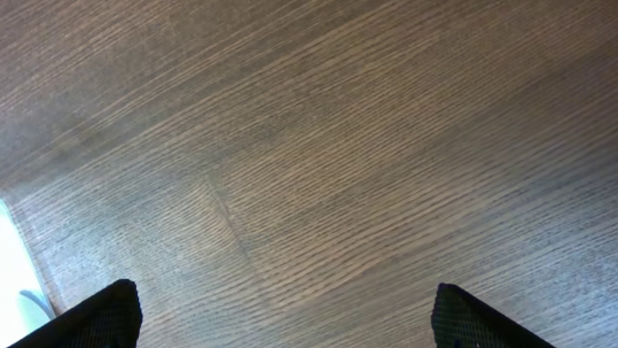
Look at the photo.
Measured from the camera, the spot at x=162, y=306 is 0.242 m away.
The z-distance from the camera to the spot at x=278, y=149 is 0.232 m.
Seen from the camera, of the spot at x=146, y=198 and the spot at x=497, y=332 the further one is the spot at x=146, y=198.
